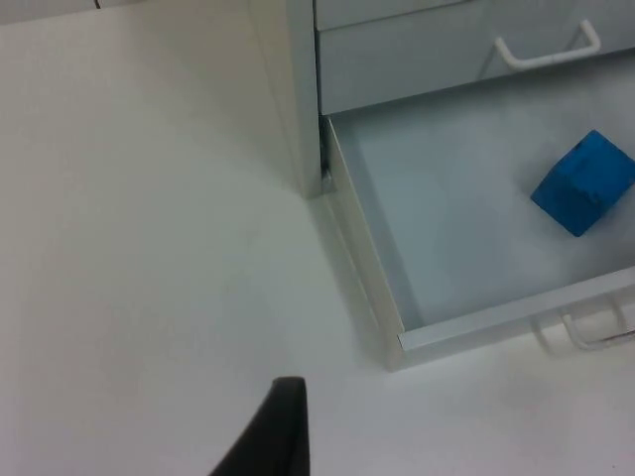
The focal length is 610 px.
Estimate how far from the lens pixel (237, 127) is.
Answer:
Close to 55.4 centimeters.
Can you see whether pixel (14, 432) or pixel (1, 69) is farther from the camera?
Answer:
Pixel (1, 69) sits farther back.
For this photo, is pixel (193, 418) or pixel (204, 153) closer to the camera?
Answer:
Pixel (193, 418) is in front.
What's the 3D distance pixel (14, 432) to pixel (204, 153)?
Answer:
Just about 26.5 centimeters.
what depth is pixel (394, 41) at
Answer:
Roughly 38.2 centimeters from the viewpoint.
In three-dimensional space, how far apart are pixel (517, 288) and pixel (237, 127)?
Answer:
That's roughly 28.0 centimeters.
